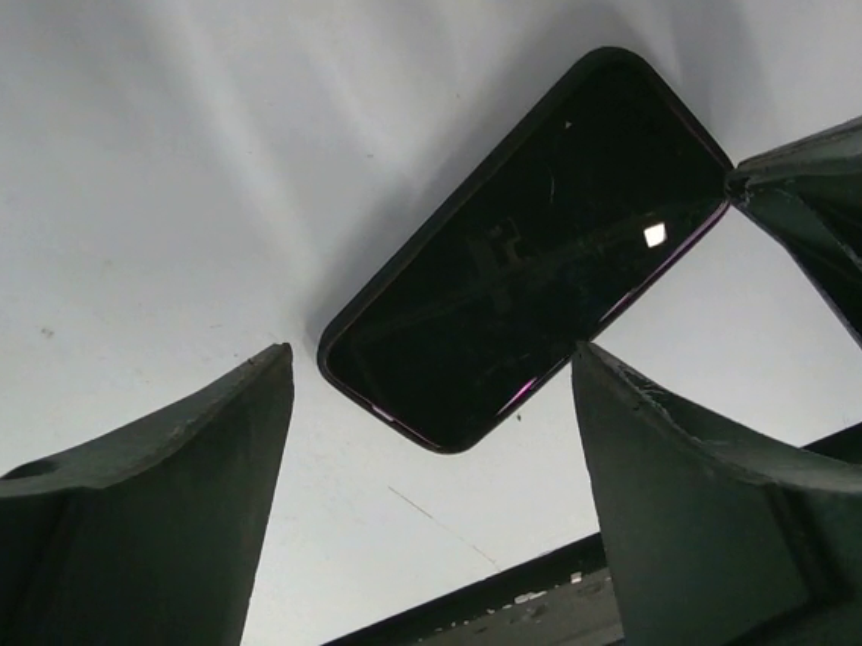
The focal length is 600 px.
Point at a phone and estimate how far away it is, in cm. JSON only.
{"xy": [604, 184], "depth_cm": 19.6}
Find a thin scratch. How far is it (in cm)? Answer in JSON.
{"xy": [405, 498], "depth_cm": 25.1}
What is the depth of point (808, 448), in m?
0.261
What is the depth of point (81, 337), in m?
0.210
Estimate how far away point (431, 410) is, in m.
0.223
